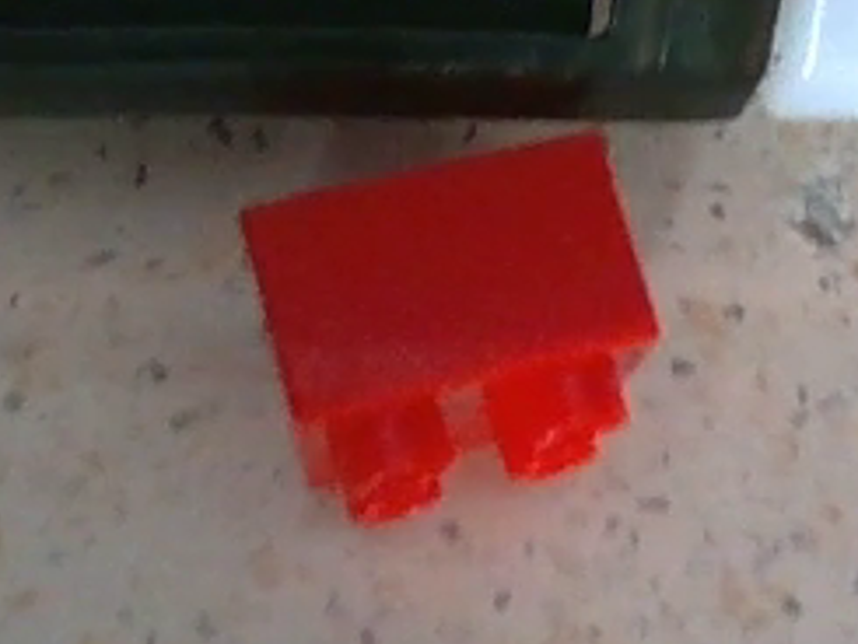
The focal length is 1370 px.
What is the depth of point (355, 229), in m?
0.113
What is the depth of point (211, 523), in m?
0.137
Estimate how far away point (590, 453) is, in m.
0.138
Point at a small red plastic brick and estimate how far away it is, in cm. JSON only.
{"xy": [460, 302], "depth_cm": 11.2}
